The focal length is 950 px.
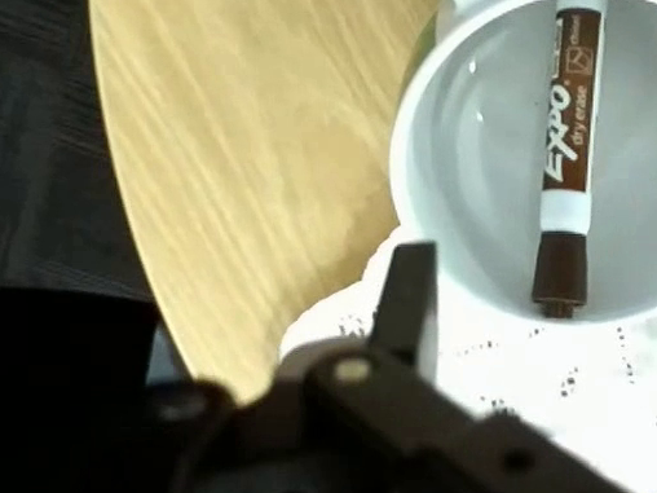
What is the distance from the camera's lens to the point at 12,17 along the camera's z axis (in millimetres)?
1141

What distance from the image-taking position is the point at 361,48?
0.353 meters

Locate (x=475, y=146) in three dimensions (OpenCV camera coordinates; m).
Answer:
(0.053, -0.036, 0.343)

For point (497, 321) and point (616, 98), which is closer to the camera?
point (616, 98)

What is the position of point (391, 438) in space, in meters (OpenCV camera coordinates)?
(0.007, 0.020, 0.103)

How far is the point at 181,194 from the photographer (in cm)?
39.1

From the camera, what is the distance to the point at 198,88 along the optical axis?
1.207 ft

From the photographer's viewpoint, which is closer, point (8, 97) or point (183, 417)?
point (183, 417)

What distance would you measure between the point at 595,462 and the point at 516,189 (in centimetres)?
15.4

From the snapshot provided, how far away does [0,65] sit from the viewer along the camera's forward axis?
1175 mm

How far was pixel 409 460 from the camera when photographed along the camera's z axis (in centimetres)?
9.6

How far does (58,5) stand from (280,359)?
0.826 metres

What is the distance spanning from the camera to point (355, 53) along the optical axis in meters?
0.354

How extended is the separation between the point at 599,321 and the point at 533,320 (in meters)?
0.022

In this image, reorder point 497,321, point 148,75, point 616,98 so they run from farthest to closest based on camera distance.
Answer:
point 497,321, point 148,75, point 616,98

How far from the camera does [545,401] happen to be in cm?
41.2

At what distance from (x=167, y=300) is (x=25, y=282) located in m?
0.965

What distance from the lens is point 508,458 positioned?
0.092 metres

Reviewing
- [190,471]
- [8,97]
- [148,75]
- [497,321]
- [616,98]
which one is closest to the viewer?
[190,471]

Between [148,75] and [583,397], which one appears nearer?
[148,75]

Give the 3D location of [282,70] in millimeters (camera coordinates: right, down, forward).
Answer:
(-17, -66, 361)

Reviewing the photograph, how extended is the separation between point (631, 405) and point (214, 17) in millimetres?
237

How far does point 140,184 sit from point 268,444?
0.287 meters
